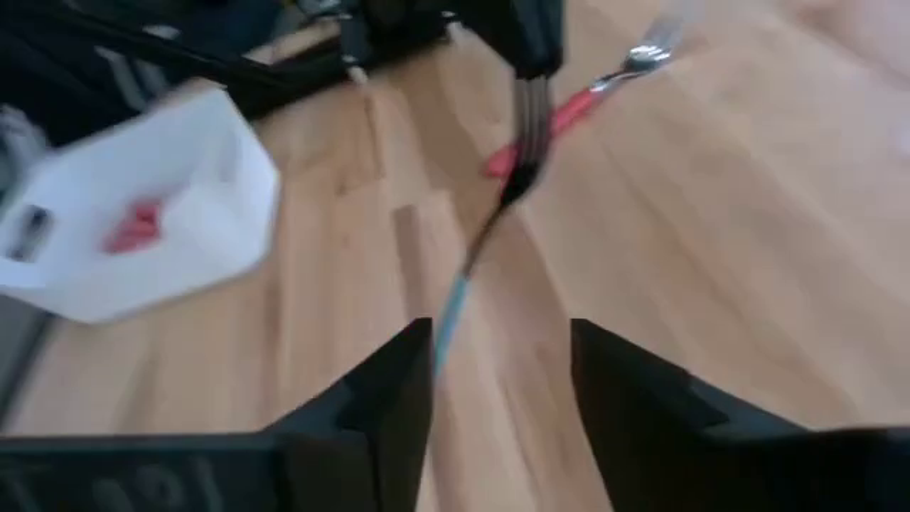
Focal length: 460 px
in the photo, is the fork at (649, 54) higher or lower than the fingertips higher
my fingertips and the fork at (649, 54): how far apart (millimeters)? 318 millimeters
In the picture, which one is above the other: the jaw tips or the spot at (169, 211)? the spot at (169, 211)
